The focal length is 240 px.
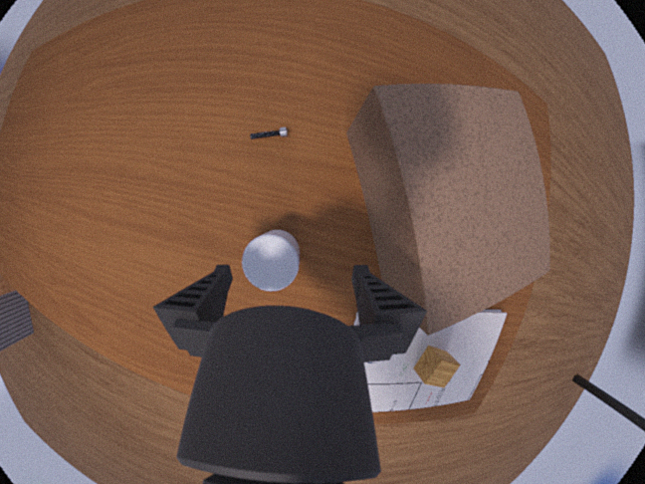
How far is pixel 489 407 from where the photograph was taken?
3.707 feet

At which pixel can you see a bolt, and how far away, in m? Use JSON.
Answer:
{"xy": [270, 133], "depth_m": 0.188}

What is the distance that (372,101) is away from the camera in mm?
123

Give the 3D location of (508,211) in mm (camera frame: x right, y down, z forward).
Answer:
(127, -21, 129)

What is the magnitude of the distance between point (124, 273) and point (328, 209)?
0.226 metres

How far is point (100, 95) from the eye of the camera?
164mm

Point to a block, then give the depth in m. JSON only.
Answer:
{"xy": [436, 366], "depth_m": 0.190}

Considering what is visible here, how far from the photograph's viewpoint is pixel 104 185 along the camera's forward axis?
7.12 inches

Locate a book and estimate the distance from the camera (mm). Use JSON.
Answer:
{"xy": [457, 341], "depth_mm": 223}

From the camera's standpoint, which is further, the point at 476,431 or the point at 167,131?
the point at 476,431

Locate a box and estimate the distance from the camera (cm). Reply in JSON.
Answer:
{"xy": [452, 195], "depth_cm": 12.4}

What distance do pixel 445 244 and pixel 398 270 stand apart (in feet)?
0.152

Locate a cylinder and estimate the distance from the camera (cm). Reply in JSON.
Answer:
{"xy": [272, 260], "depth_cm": 15.4}

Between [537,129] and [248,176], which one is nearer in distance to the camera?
[248,176]

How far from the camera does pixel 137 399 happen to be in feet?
2.946

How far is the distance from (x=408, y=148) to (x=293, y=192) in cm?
11.1

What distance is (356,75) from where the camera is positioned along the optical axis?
194mm

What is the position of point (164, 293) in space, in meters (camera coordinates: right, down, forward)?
(-0.158, 0.051, 0.201)

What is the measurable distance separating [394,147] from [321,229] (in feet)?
0.347

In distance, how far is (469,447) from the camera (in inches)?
46.79

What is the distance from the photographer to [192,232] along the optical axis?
198mm

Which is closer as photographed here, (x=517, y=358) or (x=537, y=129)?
(x=537, y=129)
